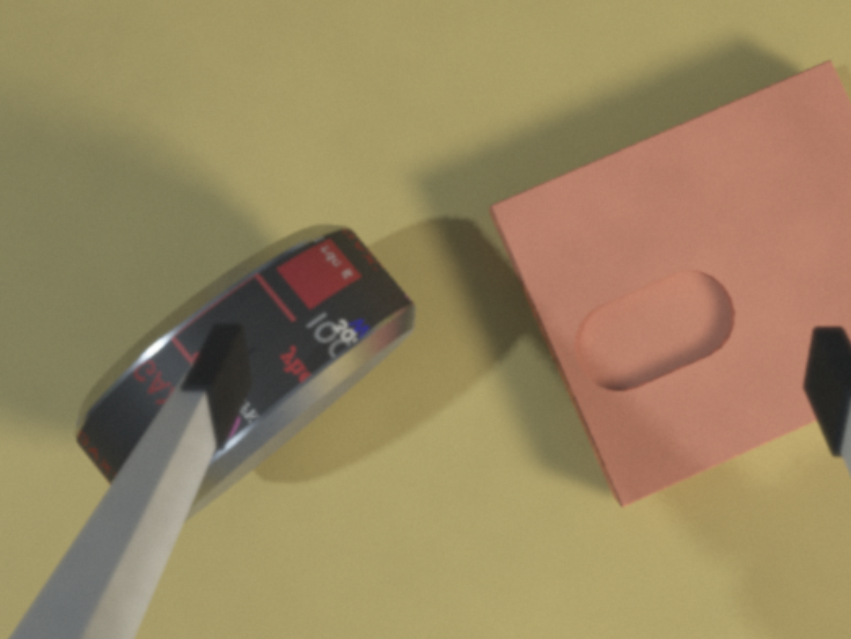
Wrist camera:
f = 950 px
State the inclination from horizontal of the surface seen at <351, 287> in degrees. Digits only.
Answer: 56
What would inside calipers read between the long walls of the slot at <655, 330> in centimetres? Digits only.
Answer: 2.6
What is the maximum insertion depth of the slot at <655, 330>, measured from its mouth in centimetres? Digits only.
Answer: 0.4
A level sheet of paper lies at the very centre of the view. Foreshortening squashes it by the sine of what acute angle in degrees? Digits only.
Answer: 87
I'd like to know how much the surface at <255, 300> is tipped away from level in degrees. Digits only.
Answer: 27
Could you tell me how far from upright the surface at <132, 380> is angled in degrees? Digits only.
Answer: 73
